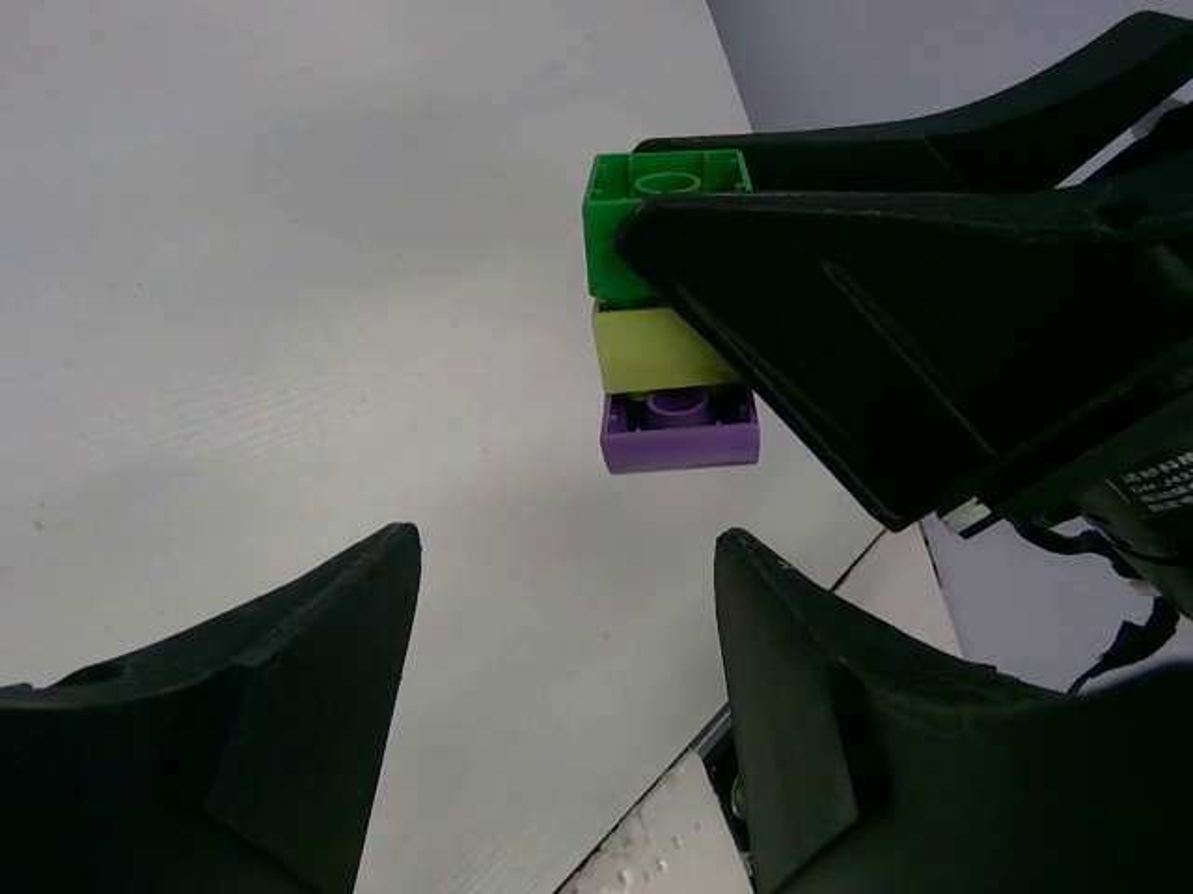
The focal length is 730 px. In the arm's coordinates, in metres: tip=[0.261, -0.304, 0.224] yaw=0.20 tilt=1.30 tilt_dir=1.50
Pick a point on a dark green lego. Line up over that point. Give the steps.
Dark green lego: at (623, 177)
Spot straight below the gripper: (226, 611)
Error right in the image ≈ -0.007 m, ignoring height (the point only appears right of the landing spot because of the viewpoint)
Error up in the image ≈ 0.072 m
Image right, in the arm's axes = (cos(yaw), sin(yaw)) = (cos(0.20), sin(0.20)) = (0.980, 0.199)
Image up, in the arm's axes = (-sin(yaw), cos(yaw)) = (-0.199, 0.980)
Move = error right * image right + error up * image up = -0.007 * (0.980, 0.199) + 0.072 * (-0.199, 0.980) = (-0.021, 0.069) m
Target = tip + move = (0.261, -0.304) + (-0.021, 0.069) = (0.240, -0.235) m
Length of the move = sqrt((-0.021)^2 + 0.069^2) = 0.072 m
Already lined up (within 0.02 m)? 0.072 >= 0.02, so no
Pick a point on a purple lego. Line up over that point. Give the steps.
Purple lego: at (690, 427)
Spot straight below the gripper: (226, 611)
Error right in the image ≈ 0.013 m
Error up in the image ≈ 0.022 m
Image right, in the arm's axes = (cos(yaw), sin(yaw)) = (cos(0.20), sin(0.20)) = (0.980, 0.199)
Image up, in the arm's axes = (-sin(yaw), cos(yaw)) = (-0.199, 0.980)
Move = error right * image right + error up * image up = 0.013 * (0.980, 0.199) + 0.022 * (-0.199, 0.980) = (0.008, 0.024) m
Target = tip + move = (0.261, -0.304) + (0.008, 0.024) = (0.269, -0.280) m
Length of the move = sqrt(0.008^2 + 0.024^2) = 0.025 m
Already lined up (within 0.02 m)? 0.025 >= 0.02, so no
